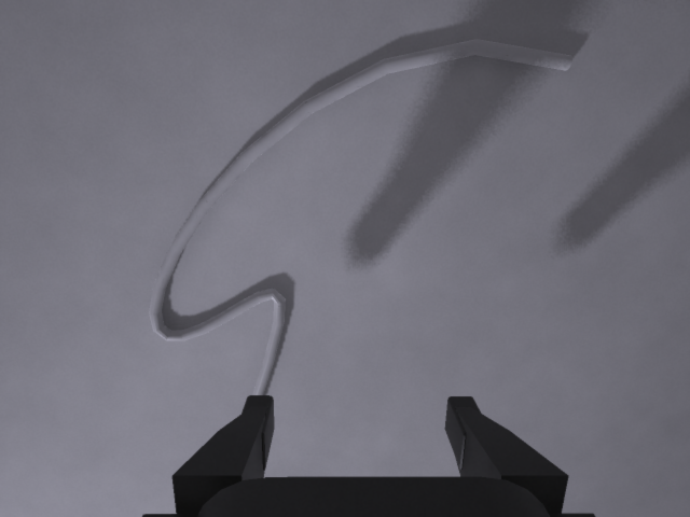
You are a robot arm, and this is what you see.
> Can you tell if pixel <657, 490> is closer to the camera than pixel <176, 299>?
no
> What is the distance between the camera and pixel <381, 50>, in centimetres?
~13.8 cm
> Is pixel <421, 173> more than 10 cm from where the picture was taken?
yes
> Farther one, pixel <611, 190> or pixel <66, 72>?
pixel <611, 190>
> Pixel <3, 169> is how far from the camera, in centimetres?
~14.5 cm
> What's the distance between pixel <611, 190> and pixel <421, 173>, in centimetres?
~7.6 cm
